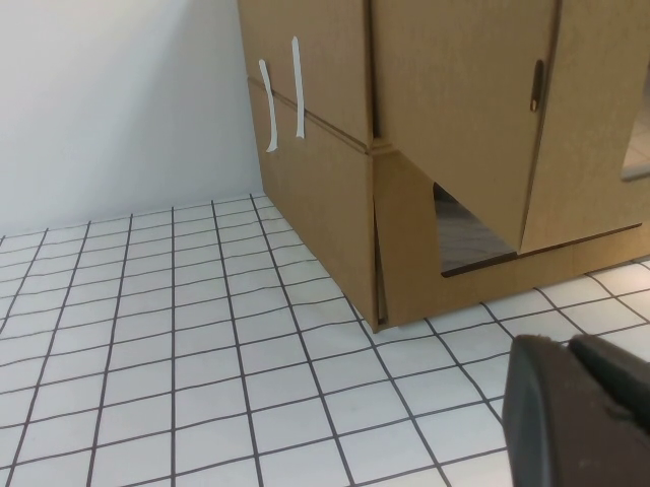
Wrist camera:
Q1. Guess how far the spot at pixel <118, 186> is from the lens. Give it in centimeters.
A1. ~70.2 cm

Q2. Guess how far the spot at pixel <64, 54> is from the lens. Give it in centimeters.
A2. ~62.2 cm

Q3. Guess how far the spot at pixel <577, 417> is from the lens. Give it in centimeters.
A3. ~8.4 cm

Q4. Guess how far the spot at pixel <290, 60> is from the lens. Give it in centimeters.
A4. ~50.5 cm

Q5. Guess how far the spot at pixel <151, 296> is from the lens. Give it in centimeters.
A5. ~54.5 cm

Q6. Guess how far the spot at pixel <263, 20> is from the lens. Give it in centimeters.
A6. ~55.4 cm

